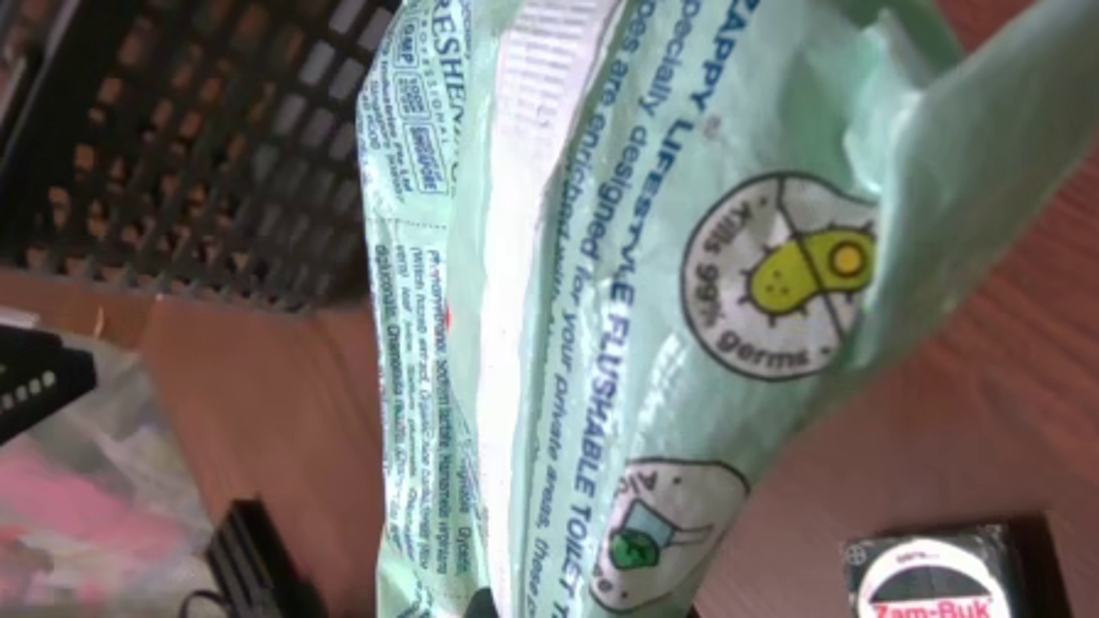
**Question:** the round label near (778,256) broader than 3 centimetres
Write 1 for yes and 0 for no.
**Answer:** 0

**Question:** From where this photo was taken, how far away is the round label near (778,256) in centimetres?
**Answer:** 6.0

**Question:** What's the range from the camera to the green packet near (707,175) in centimetres?
**Answer:** 6.1

